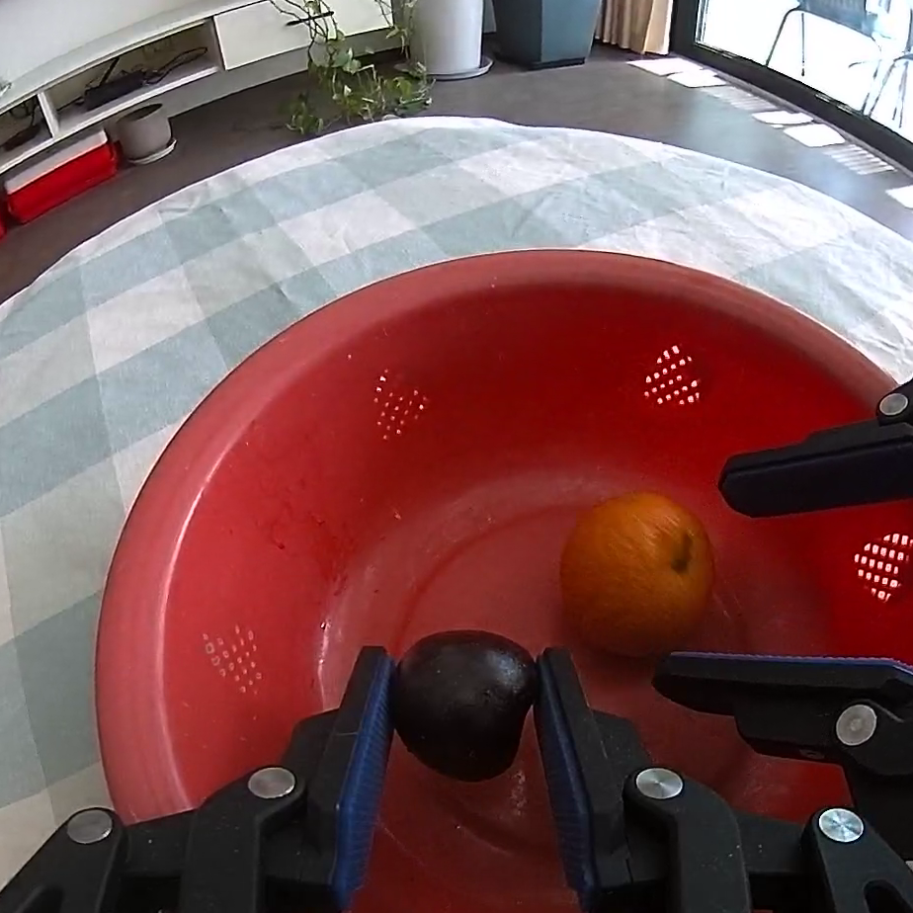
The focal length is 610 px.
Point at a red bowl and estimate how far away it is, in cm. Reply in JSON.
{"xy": [390, 479], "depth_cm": 16.8}
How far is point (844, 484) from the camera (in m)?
0.116
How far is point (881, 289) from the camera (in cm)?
24.3
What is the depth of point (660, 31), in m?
1.724
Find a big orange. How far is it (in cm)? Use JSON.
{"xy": [637, 559], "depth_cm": 13.4}
